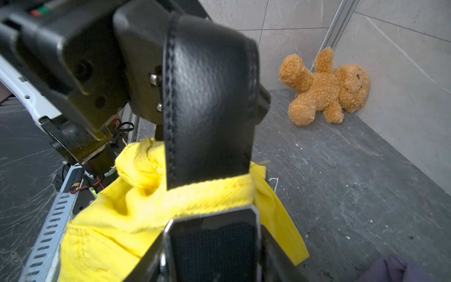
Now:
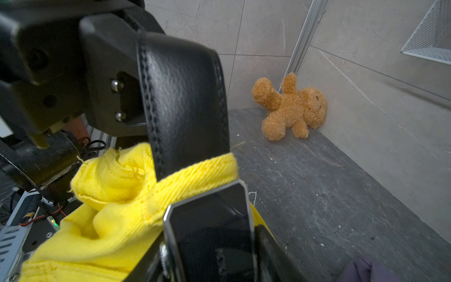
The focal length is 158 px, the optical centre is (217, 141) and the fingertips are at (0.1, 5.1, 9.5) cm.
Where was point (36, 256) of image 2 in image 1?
[77, 219]
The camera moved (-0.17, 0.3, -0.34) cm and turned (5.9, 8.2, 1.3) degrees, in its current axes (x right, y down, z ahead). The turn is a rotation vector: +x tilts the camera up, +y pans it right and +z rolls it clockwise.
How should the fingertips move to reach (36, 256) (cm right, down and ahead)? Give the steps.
Same point in image 1: (77, 219)
Lens distortion: small, but non-square pixels can throw off triangulation
Depth by eye ≈ 10.2 cm
Right of the camera ≈ -11.7 cm
Down from the camera ≈ 7.0 cm
From the fingertips = (right, down, depth) - fingertips = (-11.7, 7.0, 10.2) - (0.1, 5.1, 9.5) = (-11.8, 1.9, 0.7) cm
Between the fingers? no
